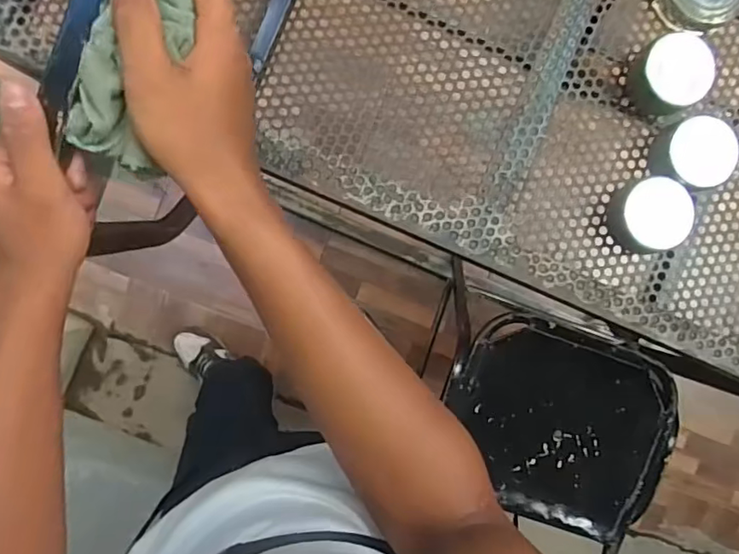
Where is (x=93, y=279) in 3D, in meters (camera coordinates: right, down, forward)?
(-0.647, 0.005, 1.391)

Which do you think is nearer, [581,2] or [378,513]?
[378,513]

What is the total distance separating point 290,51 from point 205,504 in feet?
1.541

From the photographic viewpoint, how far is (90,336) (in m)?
1.375

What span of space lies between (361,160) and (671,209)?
341 millimetres

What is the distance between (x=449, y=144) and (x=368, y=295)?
76.3 centimetres

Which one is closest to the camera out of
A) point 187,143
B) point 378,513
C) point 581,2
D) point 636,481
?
point 187,143

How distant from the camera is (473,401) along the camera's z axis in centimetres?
90.0

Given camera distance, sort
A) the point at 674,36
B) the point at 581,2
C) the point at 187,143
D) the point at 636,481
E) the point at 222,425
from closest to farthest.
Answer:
1. the point at 187,143
2. the point at 674,36
3. the point at 581,2
4. the point at 636,481
5. the point at 222,425

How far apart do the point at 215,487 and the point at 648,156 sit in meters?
0.554

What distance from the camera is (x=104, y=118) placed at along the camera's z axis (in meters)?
0.313

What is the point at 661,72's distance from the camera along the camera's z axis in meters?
0.572

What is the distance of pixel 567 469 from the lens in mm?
916

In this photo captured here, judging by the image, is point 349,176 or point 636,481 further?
point 636,481

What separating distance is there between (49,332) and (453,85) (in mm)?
471

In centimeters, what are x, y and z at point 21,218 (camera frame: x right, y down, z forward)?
(-18.9, -3.2, 32.7)

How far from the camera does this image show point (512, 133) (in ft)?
2.050

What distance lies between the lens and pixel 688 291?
2.048 feet

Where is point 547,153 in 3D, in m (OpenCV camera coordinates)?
(0.202, -0.140, 0.625)

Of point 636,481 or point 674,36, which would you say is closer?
point 674,36

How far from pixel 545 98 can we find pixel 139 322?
1105 mm

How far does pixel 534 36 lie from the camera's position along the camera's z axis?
627 mm

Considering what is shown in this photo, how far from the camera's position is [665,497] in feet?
4.941
